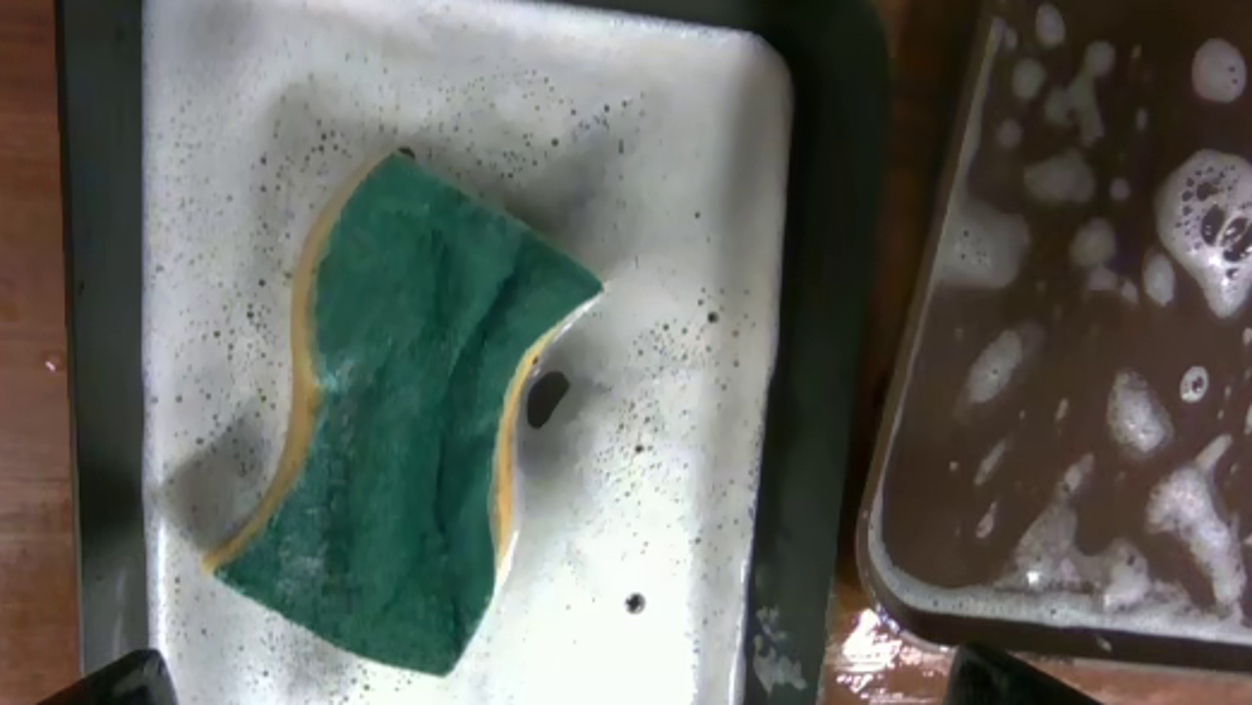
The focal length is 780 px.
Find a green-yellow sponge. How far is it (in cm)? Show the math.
Position in the image: (408, 437)
Edge pixels: (326, 640), (477, 200)
Apparent size = √((477 - 326)² + (640 - 200)²) = 465 px
Real size ≈ 11.3 cm
Distance from the camera = focal length × real size / apparent size = 780 × 11.3 / 465 = 19.0 cm
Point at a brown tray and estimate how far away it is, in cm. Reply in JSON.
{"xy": [1092, 341], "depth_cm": 27.3}
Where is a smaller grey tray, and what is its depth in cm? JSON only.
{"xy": [104, 341], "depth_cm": 18.2}
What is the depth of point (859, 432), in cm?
25.4
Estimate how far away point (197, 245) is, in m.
0.193
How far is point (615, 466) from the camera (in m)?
0.229
